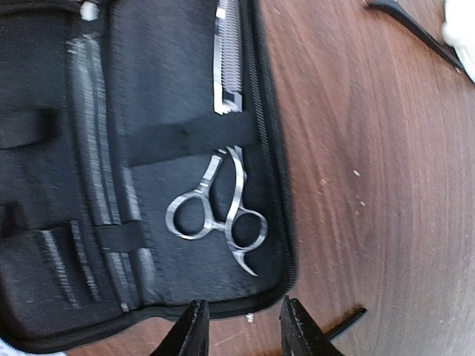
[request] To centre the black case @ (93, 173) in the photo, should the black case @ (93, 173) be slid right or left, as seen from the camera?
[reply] Right.
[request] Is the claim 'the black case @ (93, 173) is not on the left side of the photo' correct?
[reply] No.
